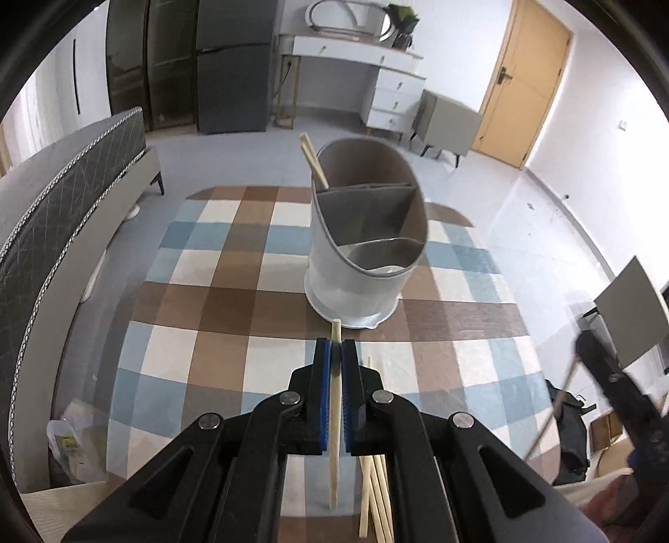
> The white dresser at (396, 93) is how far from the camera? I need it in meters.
Around 1.371 meters.
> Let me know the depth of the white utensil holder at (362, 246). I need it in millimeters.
It's 221 millimeters away.
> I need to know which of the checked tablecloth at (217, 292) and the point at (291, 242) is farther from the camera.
The point at (291, 242) is further.
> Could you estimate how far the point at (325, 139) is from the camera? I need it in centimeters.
That's 151.2 centimeters.
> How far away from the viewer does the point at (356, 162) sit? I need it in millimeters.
That's 231 millimeters.
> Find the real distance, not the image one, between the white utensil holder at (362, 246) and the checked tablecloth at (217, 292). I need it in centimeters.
Around 19.2 centimeters.
